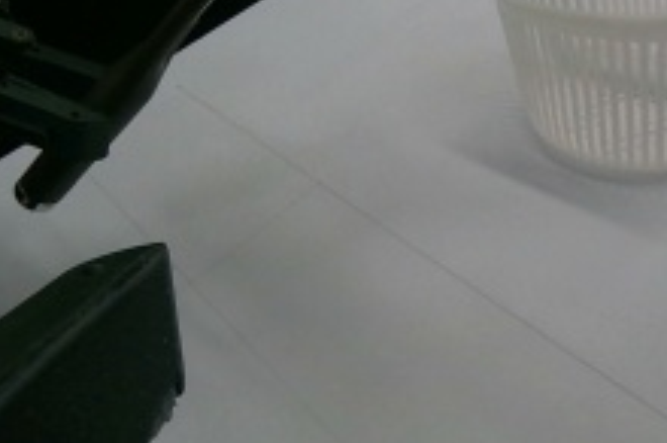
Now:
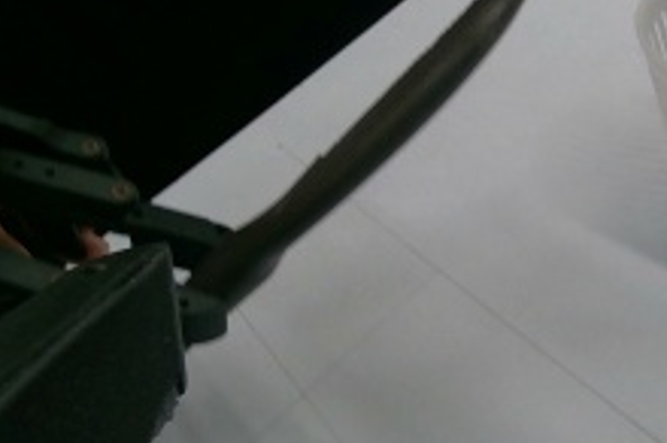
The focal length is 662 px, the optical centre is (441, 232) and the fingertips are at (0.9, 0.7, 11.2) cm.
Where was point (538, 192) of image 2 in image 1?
[409, 123]
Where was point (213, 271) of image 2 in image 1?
[99, 96]
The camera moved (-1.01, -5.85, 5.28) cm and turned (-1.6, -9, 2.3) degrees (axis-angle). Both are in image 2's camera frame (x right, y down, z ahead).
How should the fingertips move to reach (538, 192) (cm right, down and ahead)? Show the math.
In image 1: (409, 123)
Lens distortion: small
With the camera's turn undone = (409, 123) rotated by (1.6, 9, -2.3) degrees = (509, 103)
Disparity in y = 103 − 192 = -89 px
Pixels from centre = 103 − 232 = -129 px
Depth = (focal length × move down − pixels from centre × move ahead) / disparity = (662 × (-5.85) − (-129) × 5.28) / (-89) = (-3872.7 − (-681.12)) / (-89) = -3191.58 / (-89) = 35.9 cm
Right of the camera = (x − centre x) × depth / focal length = (538 − 441) × 35.9 / 662 = 5.3 cm
Down from the camera = (y − centre y) × depth / focal length = (192 − 232) × 35.9 / 662 = -2.2 cm
From the fingertips = (right, down, depth) − fingertips = (5.3, -2.2, 35.9) − (0.9, 0.7, 11.2) = (4.4, -2.9, 24.7) cm
Is that point where the fingertips would close? no
